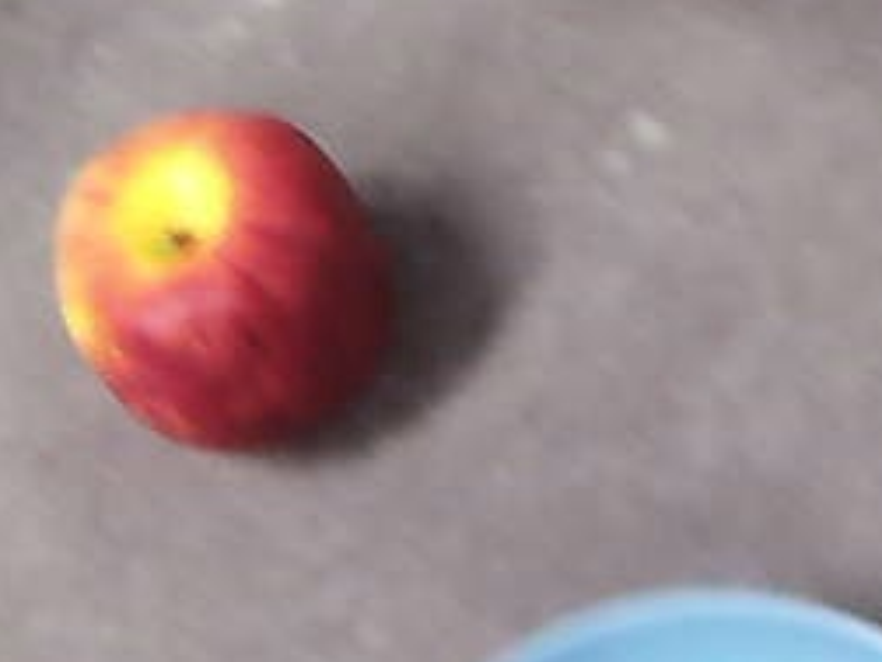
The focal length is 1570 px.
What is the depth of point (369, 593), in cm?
35.6
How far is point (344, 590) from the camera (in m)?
0.358
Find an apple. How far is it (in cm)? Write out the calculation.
Position in the image: (222, 267)
Edges: (136, 129), (304, 428)
Size in the image = √((304 − 136)² + (428 − 129)²) = 343 px
Actual size ≈ 7.6 cm
Depth = focal length × actual size ÷ size in the image = 1570 × 7.6 ÷ 343 = 34.8 cm
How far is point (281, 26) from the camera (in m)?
0.437
